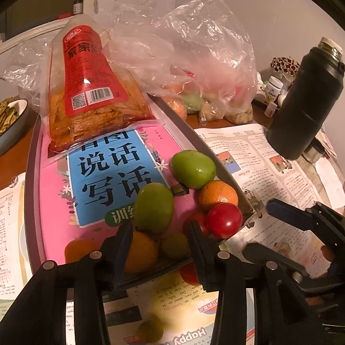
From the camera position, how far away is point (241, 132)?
1.052 feet

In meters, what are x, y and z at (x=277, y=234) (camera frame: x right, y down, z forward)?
(0.149, 0.084, 0.184)

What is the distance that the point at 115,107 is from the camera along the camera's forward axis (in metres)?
0.213

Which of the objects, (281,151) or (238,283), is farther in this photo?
(281,151)

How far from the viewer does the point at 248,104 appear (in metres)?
0.289

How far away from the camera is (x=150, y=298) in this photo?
0.122 metres

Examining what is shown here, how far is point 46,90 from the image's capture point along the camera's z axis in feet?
0.609

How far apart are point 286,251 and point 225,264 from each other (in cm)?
18.0

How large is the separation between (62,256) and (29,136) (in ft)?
0.844

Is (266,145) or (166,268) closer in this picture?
(166,268)

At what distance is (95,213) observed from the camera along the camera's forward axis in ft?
0.519

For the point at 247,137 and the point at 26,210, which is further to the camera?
the point at 247,137

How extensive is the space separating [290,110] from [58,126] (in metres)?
0.406

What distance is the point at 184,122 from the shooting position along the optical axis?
23.7cm

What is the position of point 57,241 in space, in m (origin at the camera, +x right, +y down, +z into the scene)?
(-0.119, 0.071, 0.129)

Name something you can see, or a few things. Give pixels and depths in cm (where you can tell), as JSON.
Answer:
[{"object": "orange fruit", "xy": [142, 251], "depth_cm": 11.7}, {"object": "small green fruit", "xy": [174, 245], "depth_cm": 12.9}, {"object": "blue label", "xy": [111, 174], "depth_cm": 19.1}, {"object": "shallow tray", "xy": [31, 170], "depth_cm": 15.4}, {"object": "red fruit", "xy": [224, 220], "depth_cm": 12.5}, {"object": "dark flask", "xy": [305, 106]}]

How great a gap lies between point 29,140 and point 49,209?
0.185 m

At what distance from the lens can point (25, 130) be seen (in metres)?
0.236
